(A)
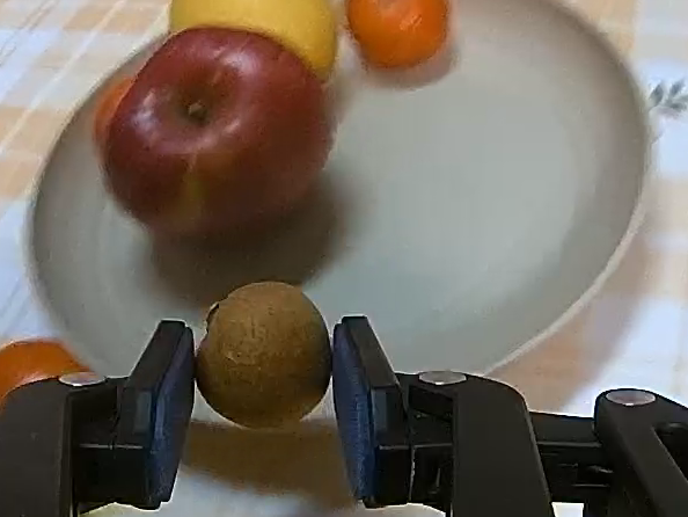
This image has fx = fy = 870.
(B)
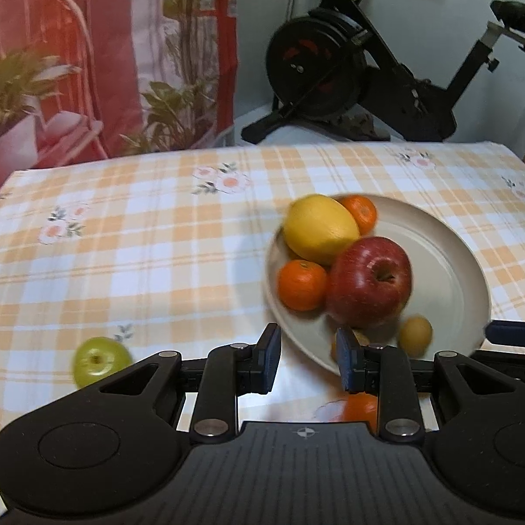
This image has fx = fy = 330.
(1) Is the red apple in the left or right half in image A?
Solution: Left.
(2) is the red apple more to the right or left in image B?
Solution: Right.
